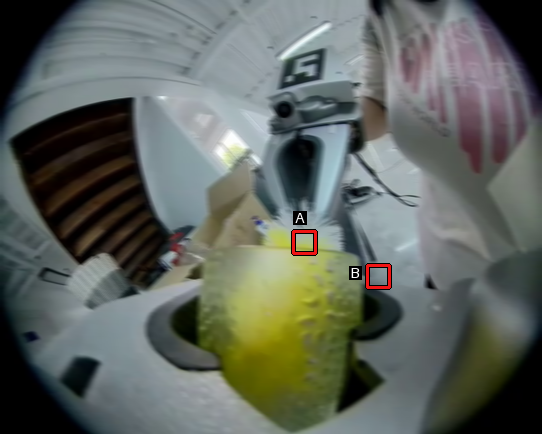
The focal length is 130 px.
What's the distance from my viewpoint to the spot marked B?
68.1 centimeters.
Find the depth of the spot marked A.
7.4 centimeters.
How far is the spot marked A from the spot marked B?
101.4 centimeters.
